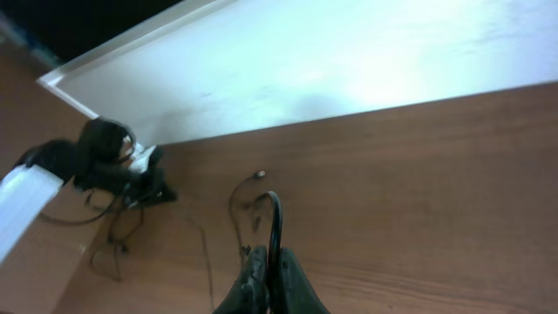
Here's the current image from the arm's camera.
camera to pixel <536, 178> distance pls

Approximately 46.2cm.

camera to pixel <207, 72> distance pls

Approximately 72.0cm.

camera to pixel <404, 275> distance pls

Approximately 47.5cm.

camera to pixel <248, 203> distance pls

Approximately 72.7cm.

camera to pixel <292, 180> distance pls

Approximately 70.1cm.

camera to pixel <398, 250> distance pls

Approximately 50.1cm.

